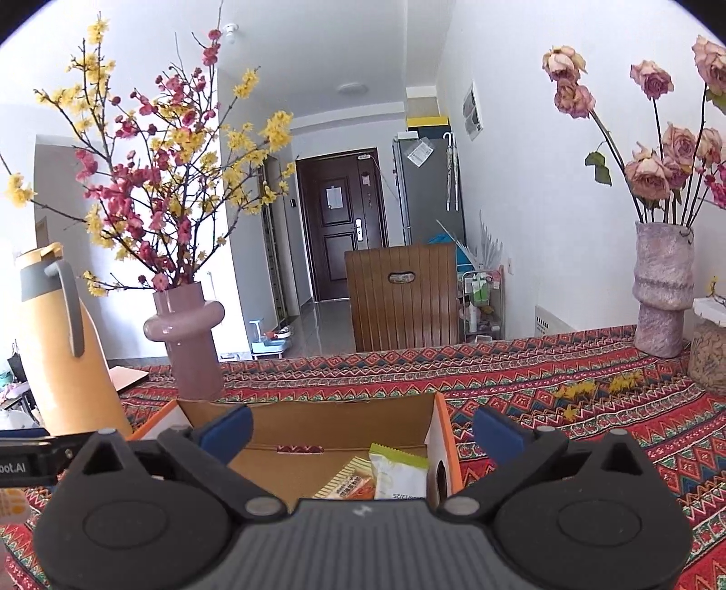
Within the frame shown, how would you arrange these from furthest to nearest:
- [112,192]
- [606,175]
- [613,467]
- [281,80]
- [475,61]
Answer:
[281,80] → [475,61] → [606,175] → [112,192] → [613,467]

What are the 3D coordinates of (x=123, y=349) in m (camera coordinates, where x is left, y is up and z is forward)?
(2.657, -0.239, 3.039)

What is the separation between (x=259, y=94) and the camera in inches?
118.85

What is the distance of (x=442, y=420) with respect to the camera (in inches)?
11.32

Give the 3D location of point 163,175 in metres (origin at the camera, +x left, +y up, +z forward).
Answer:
(0.299, 0.228, 0.403)

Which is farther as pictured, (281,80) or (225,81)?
(281,80)

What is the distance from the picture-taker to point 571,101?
1.203 ft

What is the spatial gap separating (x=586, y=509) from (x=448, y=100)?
330.5cm

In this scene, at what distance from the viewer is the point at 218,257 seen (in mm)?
2663

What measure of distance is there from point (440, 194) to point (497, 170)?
116.6cm

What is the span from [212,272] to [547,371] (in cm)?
280.3

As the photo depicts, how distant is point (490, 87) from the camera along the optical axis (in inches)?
56.17

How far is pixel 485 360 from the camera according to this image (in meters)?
0.567

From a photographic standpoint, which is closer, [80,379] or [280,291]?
[80,379]

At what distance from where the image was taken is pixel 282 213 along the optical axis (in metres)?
3.806

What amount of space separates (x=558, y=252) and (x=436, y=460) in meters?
1.175

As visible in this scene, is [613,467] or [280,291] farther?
[280,291]

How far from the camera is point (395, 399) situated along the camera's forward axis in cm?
34.3

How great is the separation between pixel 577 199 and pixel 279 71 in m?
3.108

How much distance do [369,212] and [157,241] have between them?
14.492 ft

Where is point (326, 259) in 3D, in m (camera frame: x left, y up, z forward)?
(0.534, 0.978, 4.743)

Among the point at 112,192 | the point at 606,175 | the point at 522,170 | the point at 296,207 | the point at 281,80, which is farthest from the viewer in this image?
the point at 296,207

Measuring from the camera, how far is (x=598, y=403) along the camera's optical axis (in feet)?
1.201
